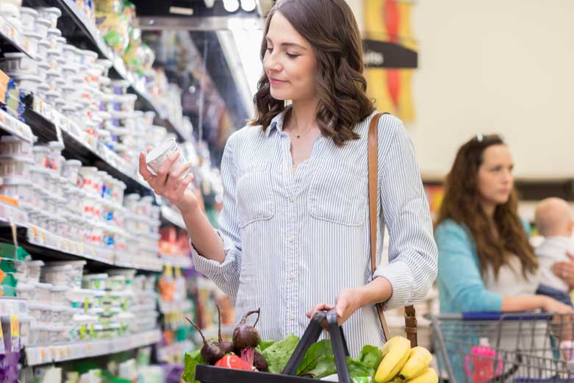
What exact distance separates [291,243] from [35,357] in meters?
1.03

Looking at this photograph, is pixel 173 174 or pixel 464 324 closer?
pixel 173 174

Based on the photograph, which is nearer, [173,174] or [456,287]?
[173,174]

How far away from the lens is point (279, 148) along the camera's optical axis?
202 cm

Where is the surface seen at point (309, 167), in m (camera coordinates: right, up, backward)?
(0.05, 0.05, -1.94)

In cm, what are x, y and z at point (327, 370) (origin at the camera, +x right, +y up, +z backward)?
(7, -31, -149)

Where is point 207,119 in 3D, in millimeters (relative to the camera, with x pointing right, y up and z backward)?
(-451, 409, -4854)

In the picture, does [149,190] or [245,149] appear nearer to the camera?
[245,149]

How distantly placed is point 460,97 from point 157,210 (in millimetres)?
6281

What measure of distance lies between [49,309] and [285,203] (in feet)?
4.07

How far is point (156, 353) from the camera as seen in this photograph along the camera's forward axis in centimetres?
492

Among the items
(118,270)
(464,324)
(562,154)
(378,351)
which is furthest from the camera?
(562,154)

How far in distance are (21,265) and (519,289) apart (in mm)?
2207

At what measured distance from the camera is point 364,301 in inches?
66.7

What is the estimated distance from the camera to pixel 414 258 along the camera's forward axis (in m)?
1.89

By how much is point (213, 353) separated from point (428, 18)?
9171mm

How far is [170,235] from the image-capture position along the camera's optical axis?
5.29m

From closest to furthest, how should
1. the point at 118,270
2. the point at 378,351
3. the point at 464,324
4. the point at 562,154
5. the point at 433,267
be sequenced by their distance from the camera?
the point at 378,351 → the point at 433,267 → the point at 464,324 → the point at 118,270 → the point at 562,154

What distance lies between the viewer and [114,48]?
3679mm

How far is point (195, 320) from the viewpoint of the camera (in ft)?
18.7

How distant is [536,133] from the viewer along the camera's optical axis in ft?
33.0

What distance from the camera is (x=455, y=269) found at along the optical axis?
3.73 m

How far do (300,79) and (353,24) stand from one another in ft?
0.66
